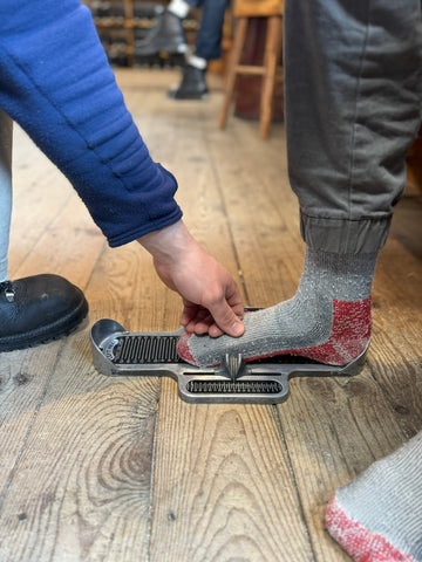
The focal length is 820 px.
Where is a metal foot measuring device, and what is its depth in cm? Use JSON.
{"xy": [201, 379], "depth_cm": 105.2}
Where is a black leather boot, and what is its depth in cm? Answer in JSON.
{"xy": [163, 36], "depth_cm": 394.7}
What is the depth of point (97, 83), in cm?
82.8
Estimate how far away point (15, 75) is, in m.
0.80
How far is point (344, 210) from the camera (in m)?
0.89
